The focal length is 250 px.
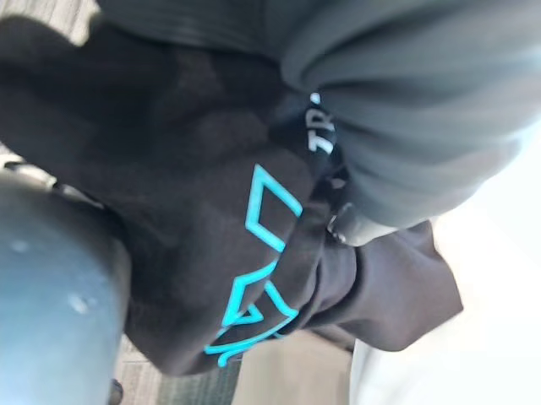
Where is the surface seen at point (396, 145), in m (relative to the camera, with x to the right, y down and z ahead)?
(0.032, -0.017, 0.069)

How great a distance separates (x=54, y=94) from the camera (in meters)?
0.072

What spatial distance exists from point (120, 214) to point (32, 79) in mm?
44

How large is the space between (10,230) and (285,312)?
0.295 ft

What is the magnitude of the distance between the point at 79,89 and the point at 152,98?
0.021m

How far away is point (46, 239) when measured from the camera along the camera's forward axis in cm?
7.1

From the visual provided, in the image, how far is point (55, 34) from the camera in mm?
70

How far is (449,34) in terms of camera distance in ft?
0.147

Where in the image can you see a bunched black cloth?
(169, 211)

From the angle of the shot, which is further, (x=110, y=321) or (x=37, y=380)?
(x=110, y=321)

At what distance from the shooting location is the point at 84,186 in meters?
0.079

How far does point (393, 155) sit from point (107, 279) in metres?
0.093

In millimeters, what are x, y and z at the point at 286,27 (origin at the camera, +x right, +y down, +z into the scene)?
(2, -40, 56)

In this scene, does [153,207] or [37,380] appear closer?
[37,380]

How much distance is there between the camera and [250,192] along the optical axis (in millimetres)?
79

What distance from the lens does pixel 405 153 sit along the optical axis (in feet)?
0.231

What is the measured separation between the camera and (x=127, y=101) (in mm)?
74
